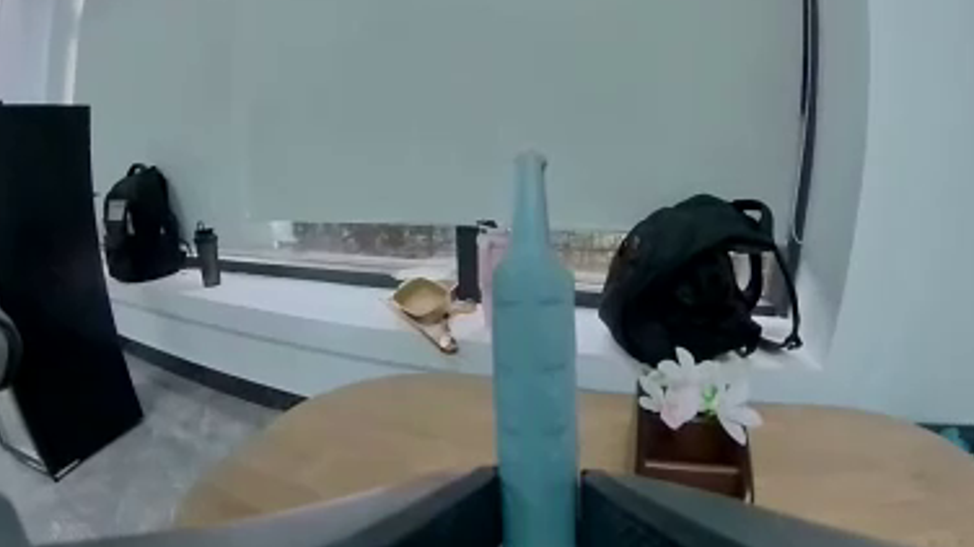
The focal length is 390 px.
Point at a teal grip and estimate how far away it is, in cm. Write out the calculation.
Position in the image: (537, 397)
Edges: (493, 388), (576, 388)
Size in pixels = 576 - 493 = 83 px
Real size ~ 2.1 cm
Distance = focal length * real size / size in pixels = 390 * 2.1 / 83 = 9.9 cm
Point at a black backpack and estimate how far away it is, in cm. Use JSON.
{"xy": [674, 291], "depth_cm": 74.6}
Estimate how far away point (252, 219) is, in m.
1.203
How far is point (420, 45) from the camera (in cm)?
94.0
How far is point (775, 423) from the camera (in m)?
0.489
